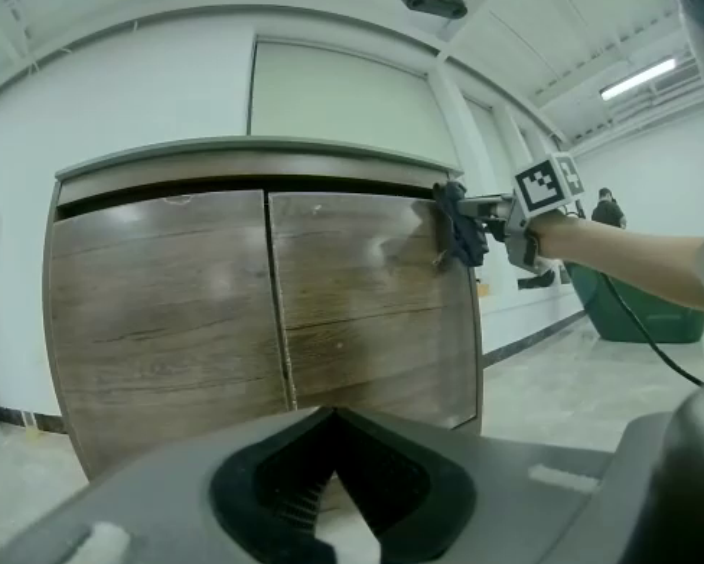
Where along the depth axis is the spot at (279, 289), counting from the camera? 28.1 cm.
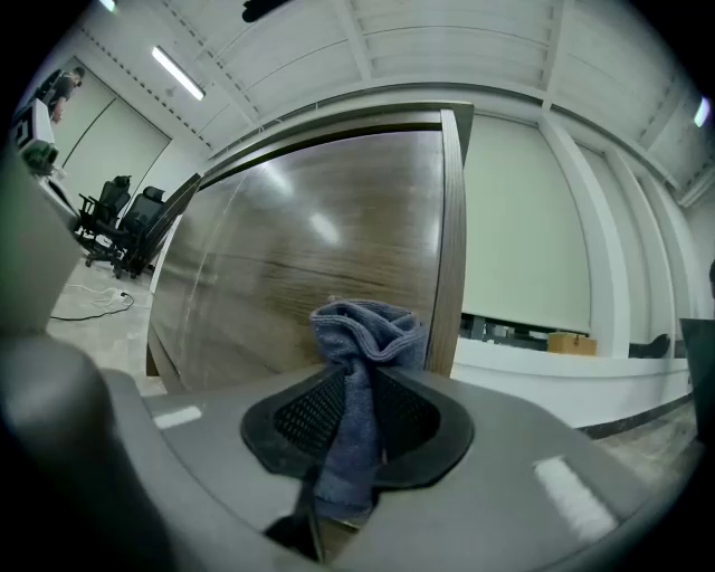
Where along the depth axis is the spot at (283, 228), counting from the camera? 17.0 cm.
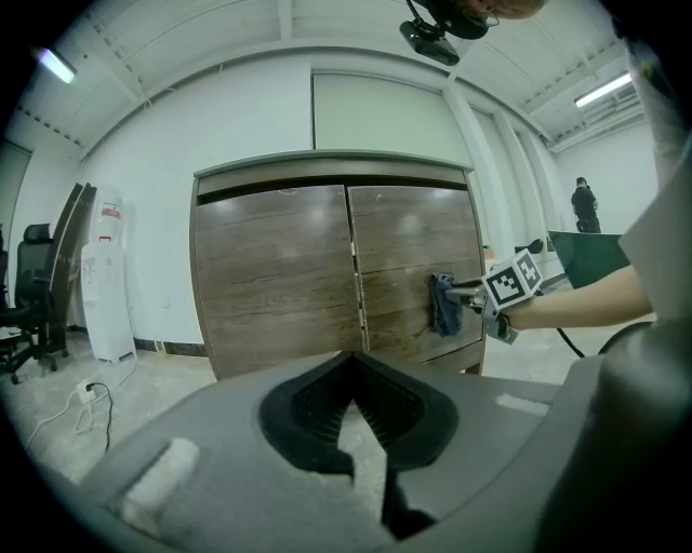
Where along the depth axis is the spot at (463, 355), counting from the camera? 38.3 cm.
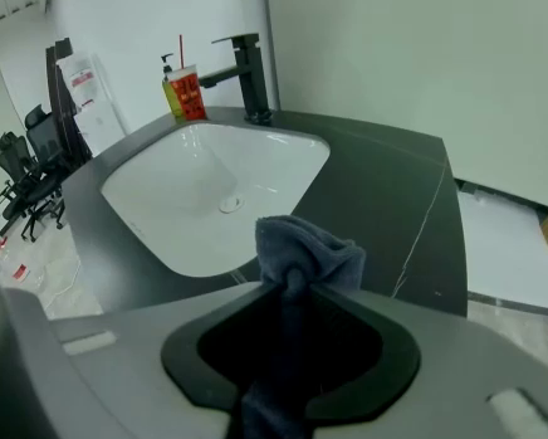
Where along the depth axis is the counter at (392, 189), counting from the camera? 18.6 cm.
